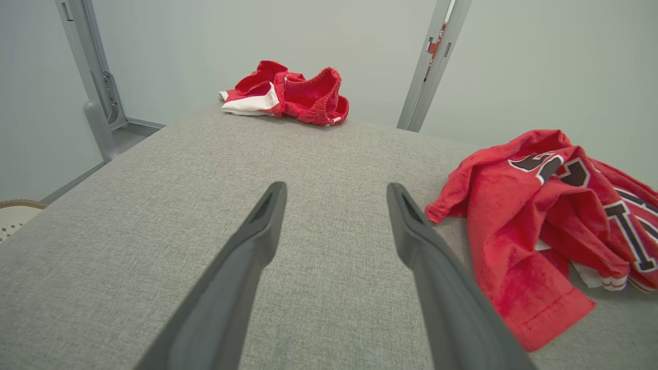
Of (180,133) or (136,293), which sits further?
(180,133)

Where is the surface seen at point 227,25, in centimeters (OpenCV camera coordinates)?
(-28.4, -40.9, 68.0)

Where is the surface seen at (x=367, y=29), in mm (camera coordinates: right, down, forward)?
(94, -374, 642)

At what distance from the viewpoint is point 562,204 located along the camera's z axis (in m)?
0.20

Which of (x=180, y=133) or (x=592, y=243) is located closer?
(x=592, y=243)

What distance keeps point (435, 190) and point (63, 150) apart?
2.618ft

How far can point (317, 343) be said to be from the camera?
0.16m

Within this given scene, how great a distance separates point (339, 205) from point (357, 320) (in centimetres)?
11.0

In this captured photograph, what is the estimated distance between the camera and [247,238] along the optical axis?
75mm

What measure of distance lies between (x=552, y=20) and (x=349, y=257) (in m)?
0.77

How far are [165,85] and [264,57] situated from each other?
1.186ft

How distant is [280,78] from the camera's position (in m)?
0.38

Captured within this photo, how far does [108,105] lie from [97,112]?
30.2 cm

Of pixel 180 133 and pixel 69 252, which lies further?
pixel 180 133

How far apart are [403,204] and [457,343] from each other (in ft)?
0.15

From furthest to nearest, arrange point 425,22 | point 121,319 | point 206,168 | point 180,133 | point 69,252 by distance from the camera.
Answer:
point 425,22 → point 180,133 → point 206,168 → point 69,252 → point 121,319

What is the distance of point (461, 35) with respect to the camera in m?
0.62

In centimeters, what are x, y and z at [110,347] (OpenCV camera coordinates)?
(-13.4, 10.5, 14.2)

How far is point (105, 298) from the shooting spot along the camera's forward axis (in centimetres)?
16.0

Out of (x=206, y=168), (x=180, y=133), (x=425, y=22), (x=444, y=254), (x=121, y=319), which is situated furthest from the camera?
(x=425, y=22)

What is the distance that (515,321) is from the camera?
176 mm

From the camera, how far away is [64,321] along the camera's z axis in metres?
0.15

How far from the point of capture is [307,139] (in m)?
0.36
